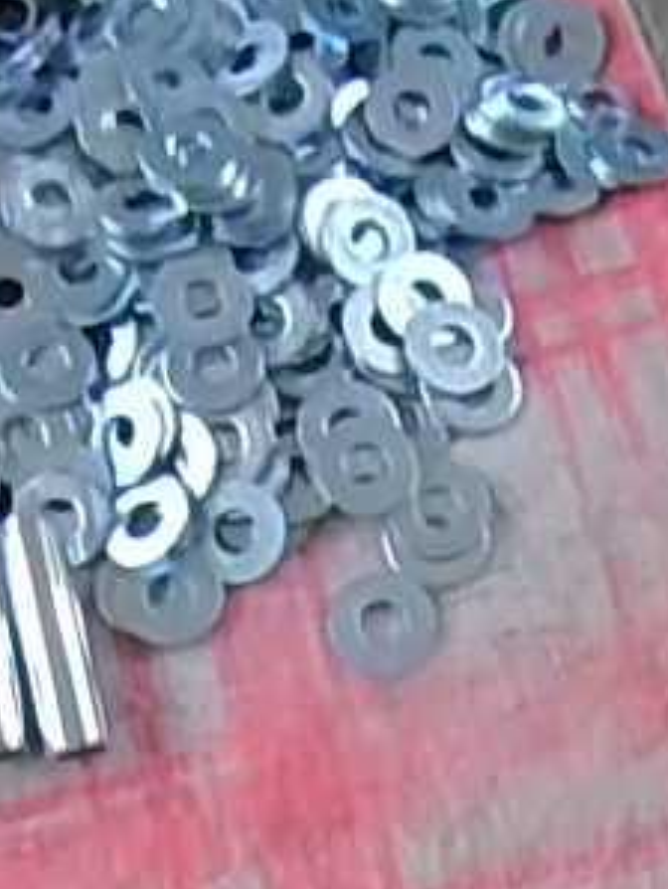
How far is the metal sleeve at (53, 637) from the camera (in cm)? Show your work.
Opposite edges: (26, 514), (77, 754)
Actual size ≈ 4.3 cm
Size in pixels = sqrt((77 - 26)^2 + (754 - 514)^2) = 245 px
Focal length ≈ 1690 px
Depth = focal length * actual size / size in pixels = 1690 * 4.3 / 245 = 29.7 cm
